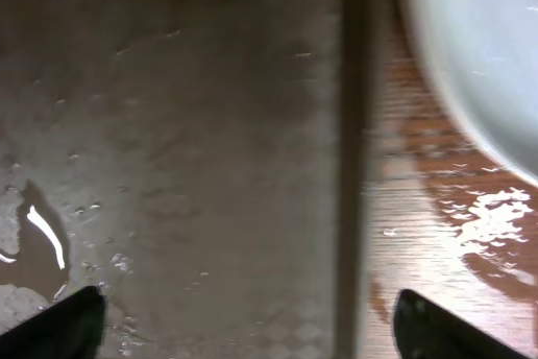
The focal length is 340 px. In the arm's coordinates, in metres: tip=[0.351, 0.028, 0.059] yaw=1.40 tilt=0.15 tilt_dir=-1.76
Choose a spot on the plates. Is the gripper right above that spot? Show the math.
Plates: pixel (506, 67)
Spot straight below the gripper: (269, 199)
Offset right in the image ≈ 0.079 m
Offset up in the image ≈ 0.059 m
Image right, in the arm's axes = (cos(yaw), sin(yaw)) = (cos(1.40), sin(1.40)) = (0.170, 0.985)
Image up, in the arm's axes = (-sin(yaw), cos(yaw)) = (-0.985, 0.170)
Move = offset right × image right + offset up × image up = 0.079 × (0.170, 0.985) + 0.059 × (-0.985, 0.170) = (-0.045, 0.088) m
Target = tip + move = (0.351, 0.028) + (-0.045, 0.088) = (0.306, 0.116) m
Length of the move = √((-0.045)² + 0.088²) = 0.099 m
Lined up (within 0.02 m)? 0.099 ≥ 0.02, so no
